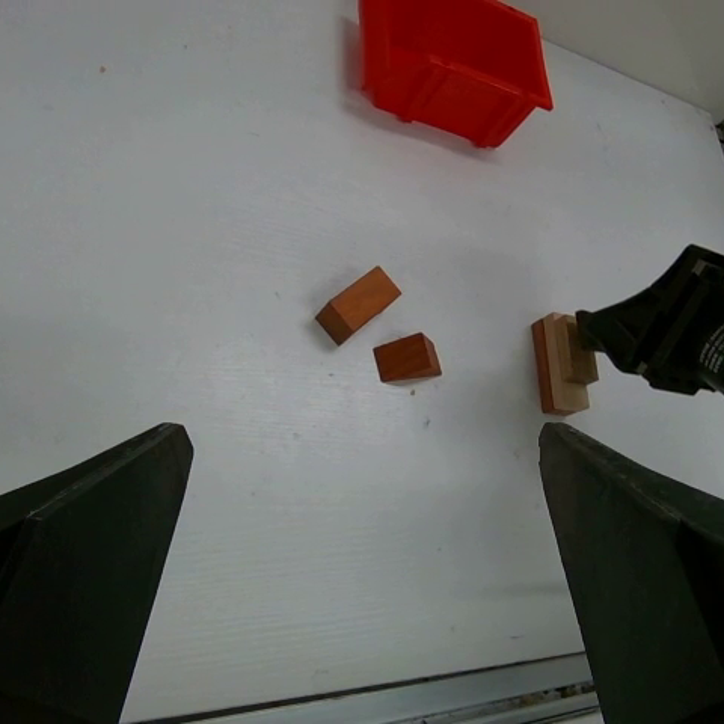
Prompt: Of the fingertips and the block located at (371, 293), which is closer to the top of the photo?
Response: The block located at (371, 293).

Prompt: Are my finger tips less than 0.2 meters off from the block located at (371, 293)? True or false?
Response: False.

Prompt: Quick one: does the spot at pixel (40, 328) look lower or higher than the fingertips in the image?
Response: Higher.

